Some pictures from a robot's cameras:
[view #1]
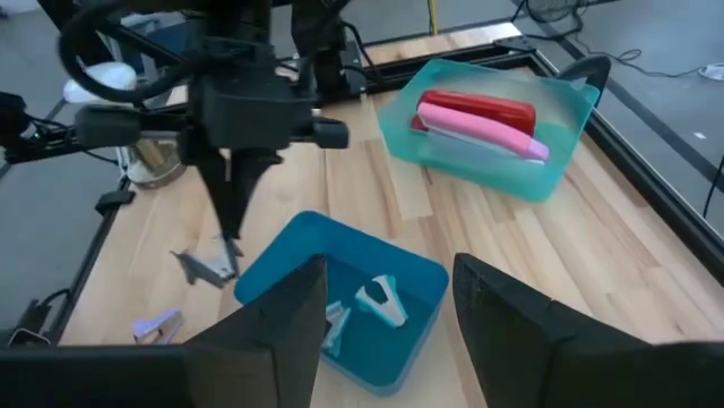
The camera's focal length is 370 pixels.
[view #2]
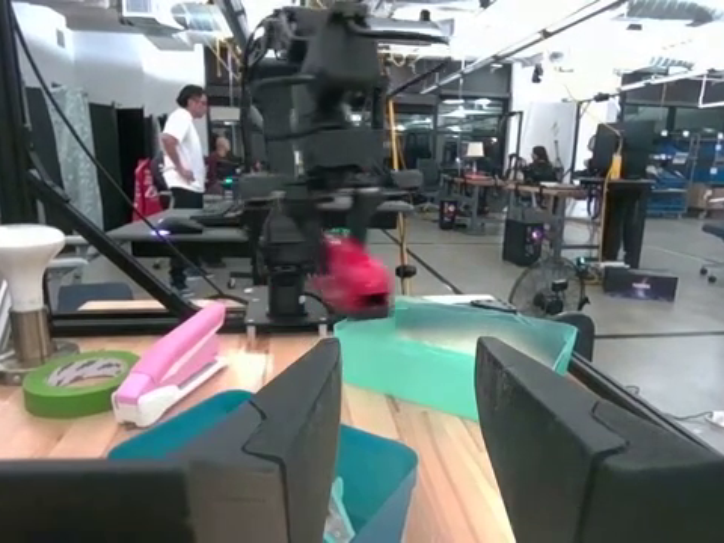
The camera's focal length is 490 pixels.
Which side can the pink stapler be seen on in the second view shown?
left
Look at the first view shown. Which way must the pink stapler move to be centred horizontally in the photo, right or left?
left
